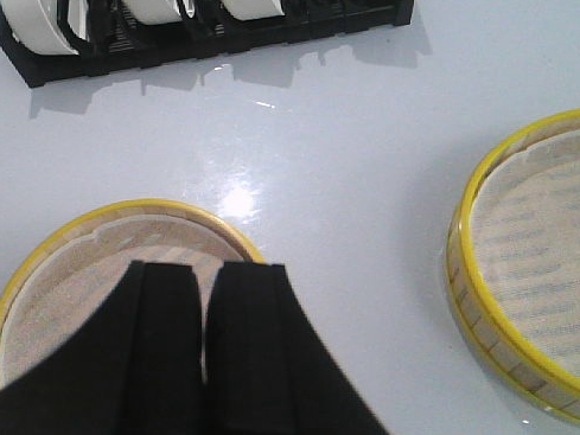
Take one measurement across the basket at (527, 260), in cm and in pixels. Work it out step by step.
Physical size ≈ 18.1 cm
Edge pixels: (515, 133), (515, 389)
Size in pixels = 389 - 133 = 256 px
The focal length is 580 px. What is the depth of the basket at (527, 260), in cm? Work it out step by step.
Distance from the camera = focal length · physical size / size in pixels = 580 · 18.1 / 256 = 41.0 cm
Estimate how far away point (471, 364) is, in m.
0.42
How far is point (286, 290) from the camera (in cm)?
10.5
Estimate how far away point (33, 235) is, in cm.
54.2
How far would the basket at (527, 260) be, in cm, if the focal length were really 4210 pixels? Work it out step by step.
Distance from the camera = focal length · physical size / size in pixels = 4210 · 18.1 / 256 = 297.7 cm
